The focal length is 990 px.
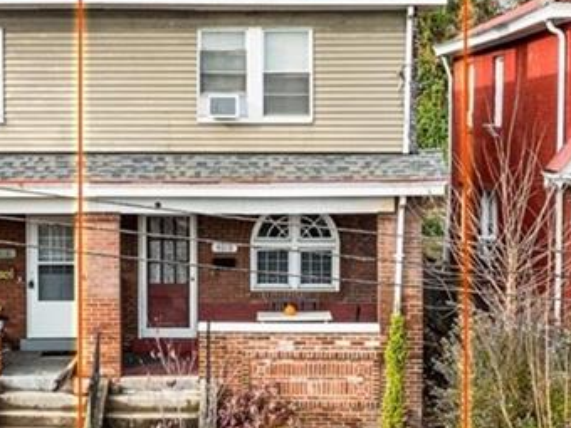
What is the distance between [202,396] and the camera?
14.5 metres

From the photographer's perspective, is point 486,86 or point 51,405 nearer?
point 51,405

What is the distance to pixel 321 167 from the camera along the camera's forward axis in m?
15.4

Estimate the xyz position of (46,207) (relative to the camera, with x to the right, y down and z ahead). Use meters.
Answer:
(-3.59, -0.10, 14.61)

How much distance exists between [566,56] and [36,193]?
31.8 feet

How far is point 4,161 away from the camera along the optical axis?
50.4 feet

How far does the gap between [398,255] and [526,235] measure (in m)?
4.10

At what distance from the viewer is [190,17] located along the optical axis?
1585cm

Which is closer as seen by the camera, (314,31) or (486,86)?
(314,31)

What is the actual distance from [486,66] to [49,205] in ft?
40.1

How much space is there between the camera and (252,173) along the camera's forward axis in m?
15.1

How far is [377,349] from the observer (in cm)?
1486

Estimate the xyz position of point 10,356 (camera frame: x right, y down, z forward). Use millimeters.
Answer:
(-4497, 2330, 15976)

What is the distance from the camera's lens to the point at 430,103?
27.8m

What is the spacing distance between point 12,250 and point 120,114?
2934 millimetres

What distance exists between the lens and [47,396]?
569 inches

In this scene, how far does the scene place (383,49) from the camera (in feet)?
53.0

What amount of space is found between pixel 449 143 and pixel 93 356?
11.8m

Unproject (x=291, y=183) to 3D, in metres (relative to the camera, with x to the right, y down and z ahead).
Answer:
(0.07, -0.46, 14.78)

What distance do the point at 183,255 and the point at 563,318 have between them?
640cm
